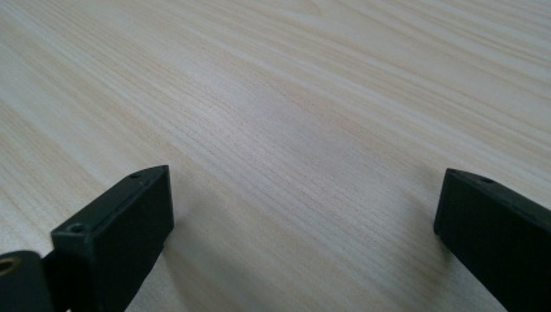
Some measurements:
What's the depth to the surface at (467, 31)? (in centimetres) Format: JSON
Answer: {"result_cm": 14.4}
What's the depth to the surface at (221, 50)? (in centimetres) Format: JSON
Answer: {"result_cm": 13.8}
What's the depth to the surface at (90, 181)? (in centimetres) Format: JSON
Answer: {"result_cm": 10.8}
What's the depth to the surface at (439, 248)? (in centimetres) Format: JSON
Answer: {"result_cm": 9.7}
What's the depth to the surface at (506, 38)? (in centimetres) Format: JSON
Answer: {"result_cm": 14.1}
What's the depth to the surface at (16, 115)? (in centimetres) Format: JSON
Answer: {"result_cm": 12.2}
